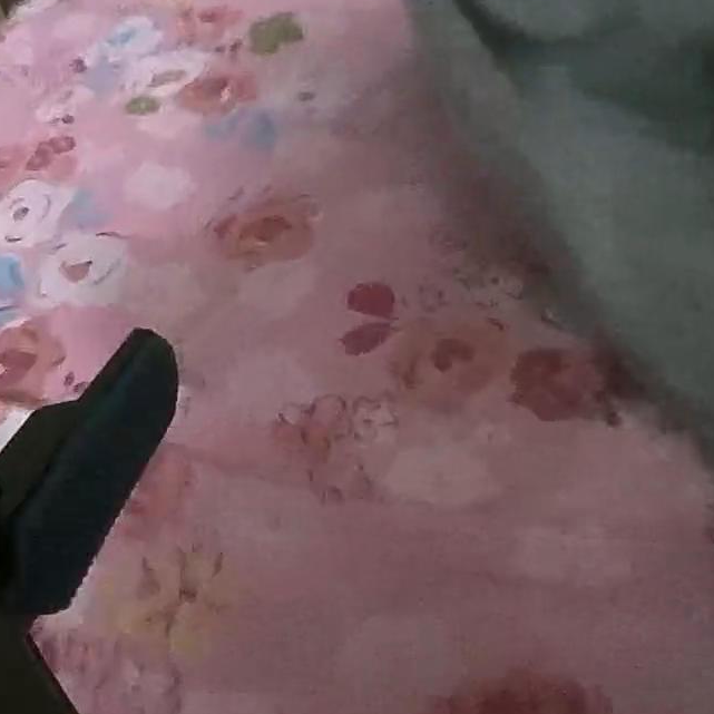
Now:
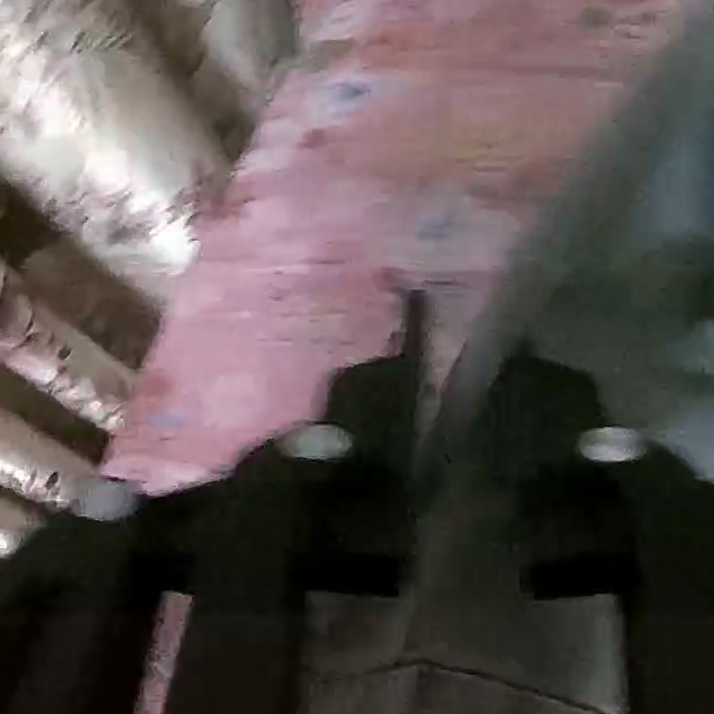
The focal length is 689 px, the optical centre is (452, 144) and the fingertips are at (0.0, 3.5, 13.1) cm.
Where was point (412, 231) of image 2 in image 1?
[107, 39]
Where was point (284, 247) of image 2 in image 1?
[21, 51]
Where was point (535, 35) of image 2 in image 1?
out of view
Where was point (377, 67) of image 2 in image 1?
out of view
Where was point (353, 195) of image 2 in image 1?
[78, 23]
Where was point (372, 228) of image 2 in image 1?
[82, 39]
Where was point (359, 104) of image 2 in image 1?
out of view
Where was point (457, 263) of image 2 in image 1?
[126, 54]
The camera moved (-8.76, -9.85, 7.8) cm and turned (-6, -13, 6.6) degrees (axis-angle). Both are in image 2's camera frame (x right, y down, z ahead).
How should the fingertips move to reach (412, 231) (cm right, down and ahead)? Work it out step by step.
In image 1: (107, 39)
Lens distortion: large, but it has little effect on this depth
Corrected for the turn = (107, 39) rotated by (6, 13, -6.6) degrees = (268, 5)
Parallax in y = 5 - 231 = -226 px
Pixels from centre = 5 - 144 = -139 px
Depth = (focal length * move down - pixels from centre * move ahead) / parallax = (689 * (-9.85) - (-139) * 7.8) / (-226) = (-6786.65 - (-1084.2)) / (-226) = -5702.45 / (-226) = 25.2 cm
Right of the camera = (x - centre x) * depth / focal length = (412 - 452) * 25.2 / 689 = -1.5 cm
Down from the camera = (y - centre y) * depth / focal length = (231 - 144) * 25.2 / 689 = 3.2 cm
Offset = (right, down, depth) - fingertips = (-1.5, 3.2, 25.2) - (0.0, 3.5, 13.1) = (-1.5, -0.3, 12.1) cm
Would the fingertips close on that exact spot? no
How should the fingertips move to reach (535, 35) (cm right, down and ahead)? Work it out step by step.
In image 1: out of view, so can't triangulate
Depth ~ 30.0 cm
Right of the camera = (x - centre x) * depth / focal length = (535 - 452) * 30.0 / 689 = 3.6 cm
Down from the camera = (y - centre y) * depth / focal length = (35 - 144) * 30.0 / 689 = -4.7 cm
Offset = (right, down, depth) - fingertips = (3.6, -4.7, 30.0) - (0.0, 3.5, 13.1) = (3.6, -8.2, 16.9) cm
Would the fingertips close on that exact spot? no
